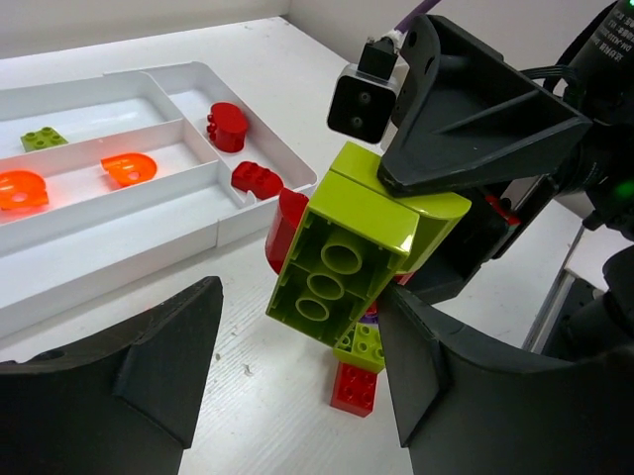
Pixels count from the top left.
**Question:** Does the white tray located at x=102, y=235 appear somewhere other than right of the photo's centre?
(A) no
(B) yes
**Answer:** (B) yes

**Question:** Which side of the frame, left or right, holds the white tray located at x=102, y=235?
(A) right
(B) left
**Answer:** (B) left

